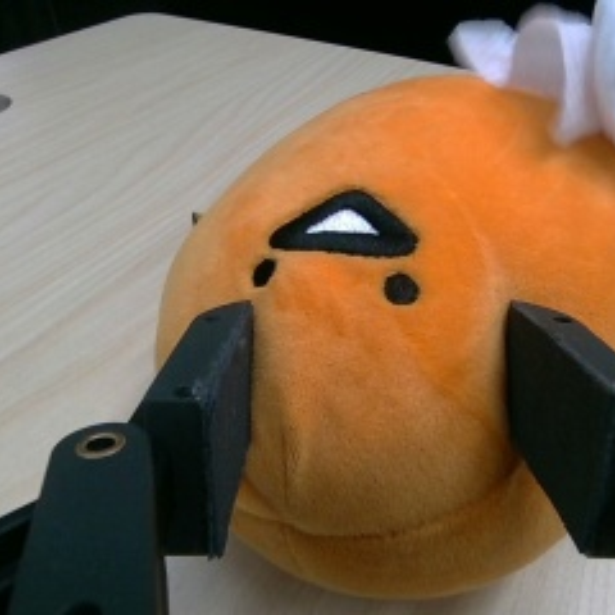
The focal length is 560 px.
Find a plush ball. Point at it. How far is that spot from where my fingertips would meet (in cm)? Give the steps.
Where the fingertips would meet: at (377, 344), depth ≈ 11.4 cm
Plush ball: at (416, 213), depth ≈ 9.6 cm
Ahead = object depth - fingertip depth = 9.6 - 11.4 = -1.8 cm
Right of the fingertips ≈ 0.5 cm
Down from the fingertips ≈ -2.4 cm
Total distance = √(ahead² + right² + down²) = √((-1.8)² + 0.5² + (-2.4)²) = 3.0 cm
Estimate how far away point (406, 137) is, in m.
0.107
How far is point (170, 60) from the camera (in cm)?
45.0
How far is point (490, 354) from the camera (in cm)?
8.9
